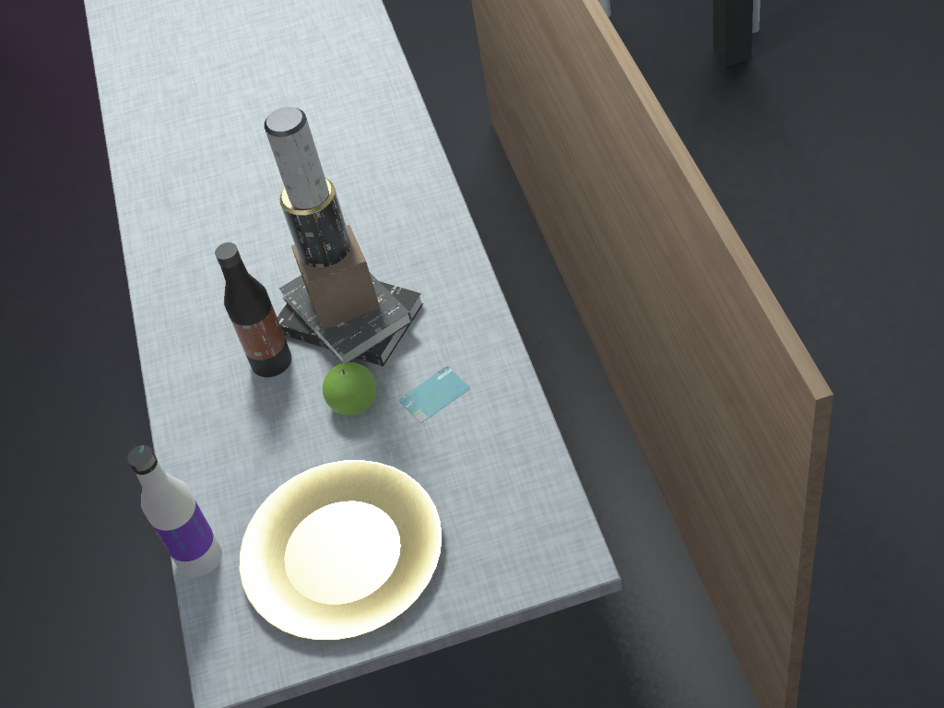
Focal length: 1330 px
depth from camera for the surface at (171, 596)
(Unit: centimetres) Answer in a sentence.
The camera sees the surface at (171, 596) at a depth of 250 centimeters.
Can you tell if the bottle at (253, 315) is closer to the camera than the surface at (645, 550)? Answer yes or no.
Yes.
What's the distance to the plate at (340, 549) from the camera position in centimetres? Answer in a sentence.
Relative to the camera, the plate at (340, 549) sits at a depth of 168 centimeters.
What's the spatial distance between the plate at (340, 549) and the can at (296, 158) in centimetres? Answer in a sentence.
The actual distance between the plate at (340, 549) and the can at (296, 158) is close to 49 centimeters.
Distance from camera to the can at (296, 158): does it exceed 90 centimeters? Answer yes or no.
Yes.
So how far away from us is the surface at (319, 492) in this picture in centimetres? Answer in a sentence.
In this image, the depth of the surface at (319, 492) is roughly 173 centimeters.
